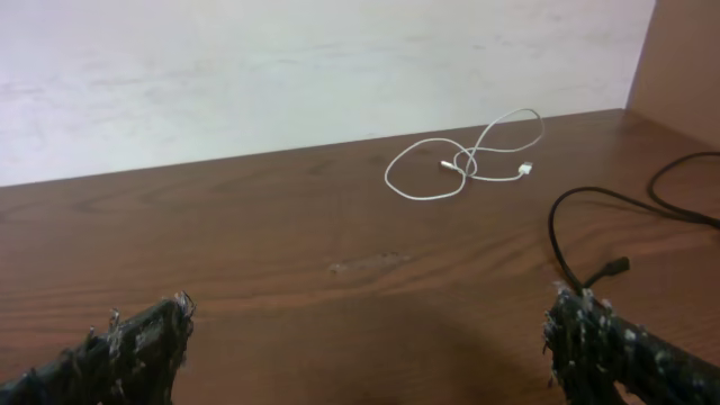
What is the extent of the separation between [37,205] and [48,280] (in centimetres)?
21.7

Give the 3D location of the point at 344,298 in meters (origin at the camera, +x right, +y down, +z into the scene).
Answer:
(-0.010, 0.088, 0.327)

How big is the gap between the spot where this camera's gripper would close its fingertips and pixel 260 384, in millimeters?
207

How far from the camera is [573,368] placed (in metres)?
0.087

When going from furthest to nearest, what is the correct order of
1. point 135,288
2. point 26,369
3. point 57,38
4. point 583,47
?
point 583,47
point 57,38
point 135,288
point 26,369

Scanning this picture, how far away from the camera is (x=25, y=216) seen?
50.2 centimetres

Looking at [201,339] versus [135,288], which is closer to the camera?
[201,339]

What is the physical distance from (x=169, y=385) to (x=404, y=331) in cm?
23.1

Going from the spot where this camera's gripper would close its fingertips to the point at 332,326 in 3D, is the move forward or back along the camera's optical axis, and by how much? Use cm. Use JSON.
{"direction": "forward", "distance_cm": 20.7}

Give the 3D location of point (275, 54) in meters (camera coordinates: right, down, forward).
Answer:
(-0.121, -0.216, 0.539)

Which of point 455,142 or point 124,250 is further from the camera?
point 455,142

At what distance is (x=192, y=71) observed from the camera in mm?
539

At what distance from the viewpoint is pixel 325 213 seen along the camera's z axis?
1.461 feet

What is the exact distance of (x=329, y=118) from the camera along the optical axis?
59.9 cm

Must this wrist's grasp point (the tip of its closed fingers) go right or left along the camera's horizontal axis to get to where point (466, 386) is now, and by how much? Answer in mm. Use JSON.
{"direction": "right", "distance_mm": 75}

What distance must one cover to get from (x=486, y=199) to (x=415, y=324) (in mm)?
206

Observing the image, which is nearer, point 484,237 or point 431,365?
point 431,365

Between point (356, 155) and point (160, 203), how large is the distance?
290mm

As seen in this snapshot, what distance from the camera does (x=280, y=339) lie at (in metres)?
0.295

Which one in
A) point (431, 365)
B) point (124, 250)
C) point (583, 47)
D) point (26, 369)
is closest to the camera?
point (431, 365)

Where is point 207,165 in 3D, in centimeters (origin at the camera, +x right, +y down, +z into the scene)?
(-24.2, -5.6, 59.1)

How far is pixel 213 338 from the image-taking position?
0.990ft

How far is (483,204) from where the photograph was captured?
0.432 meters

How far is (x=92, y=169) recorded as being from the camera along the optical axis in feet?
1.960

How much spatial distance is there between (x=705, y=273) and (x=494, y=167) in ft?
0.810

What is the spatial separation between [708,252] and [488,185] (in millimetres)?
215

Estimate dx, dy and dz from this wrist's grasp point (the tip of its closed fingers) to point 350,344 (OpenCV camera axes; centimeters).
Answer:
(-0.5, 7.8, 19.0)
